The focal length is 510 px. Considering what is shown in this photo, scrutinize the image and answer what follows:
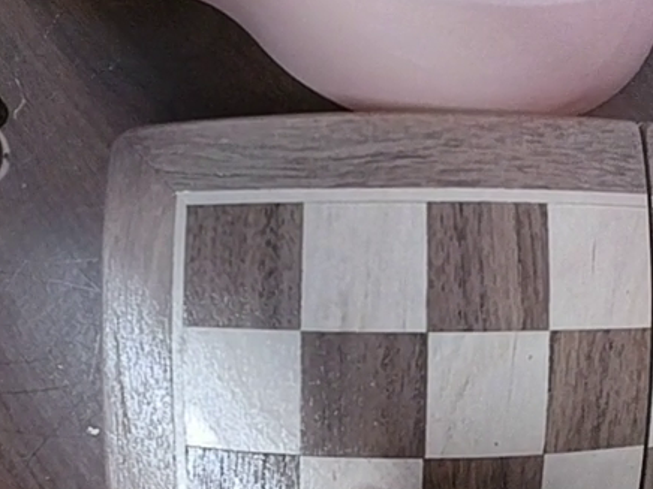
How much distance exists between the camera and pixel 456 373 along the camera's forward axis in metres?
0.113

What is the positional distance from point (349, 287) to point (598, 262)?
0.202 feet

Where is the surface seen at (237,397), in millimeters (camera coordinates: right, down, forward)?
(-22, 37, 119)

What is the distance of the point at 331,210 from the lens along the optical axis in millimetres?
121

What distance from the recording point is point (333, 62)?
0.132 meters

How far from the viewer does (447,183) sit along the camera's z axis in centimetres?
11.8

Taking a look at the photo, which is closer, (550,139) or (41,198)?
(550,139)

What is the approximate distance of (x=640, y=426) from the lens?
0.346ft

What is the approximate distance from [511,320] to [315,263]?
4.8cm

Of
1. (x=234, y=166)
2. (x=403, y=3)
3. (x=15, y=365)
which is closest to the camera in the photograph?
(x=403, y=3)

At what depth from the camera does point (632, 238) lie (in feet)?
0.365

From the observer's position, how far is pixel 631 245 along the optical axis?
0.111 m

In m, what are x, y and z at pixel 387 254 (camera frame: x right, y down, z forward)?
(0.014, 0.002, 0.118)

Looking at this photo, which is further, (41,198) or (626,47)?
(41,198)

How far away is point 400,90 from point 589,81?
0.053 m

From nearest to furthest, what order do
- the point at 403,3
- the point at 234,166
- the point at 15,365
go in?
1. the point at 403,3
2. the point at 234,166
3. the point at 15,365

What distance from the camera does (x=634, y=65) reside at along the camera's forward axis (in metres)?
0.130

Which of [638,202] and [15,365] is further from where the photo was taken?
[15,365]

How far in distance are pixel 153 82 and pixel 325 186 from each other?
0.260ft

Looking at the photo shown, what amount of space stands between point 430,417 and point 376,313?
2.8 centimetres

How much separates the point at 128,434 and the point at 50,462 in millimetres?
57

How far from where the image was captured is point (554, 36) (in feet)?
0.343

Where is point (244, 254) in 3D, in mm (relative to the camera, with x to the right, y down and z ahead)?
(-20, 2, 122)
